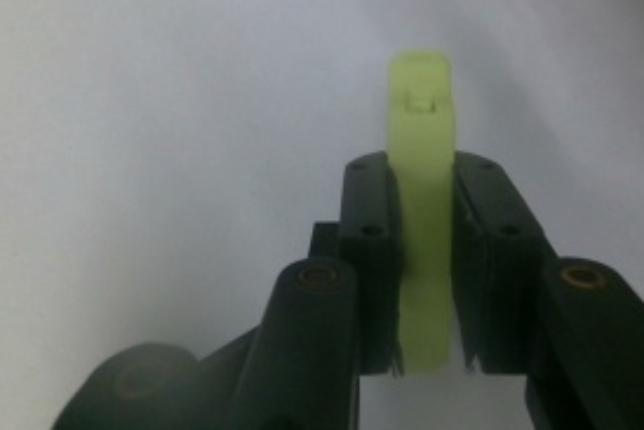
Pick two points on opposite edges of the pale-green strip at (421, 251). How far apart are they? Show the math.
Physical size ≈ 5.7 cm
Edges: (421, 52), (421, 370)
Apparent size = 370 − 52 = 318 px
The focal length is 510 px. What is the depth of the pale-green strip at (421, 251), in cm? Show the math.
Depth = focal length × physical size ÷ apparent size = 510 × 5.7 ÷ 318 = 9.1 cm
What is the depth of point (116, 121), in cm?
14.8
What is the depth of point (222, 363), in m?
0.061
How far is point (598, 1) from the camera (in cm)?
13.0
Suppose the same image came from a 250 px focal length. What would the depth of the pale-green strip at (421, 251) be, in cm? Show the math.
Depth = focal length × physical size ÷ apparent size = 250 × 5.7 ÷ 318 = 4.5 cm
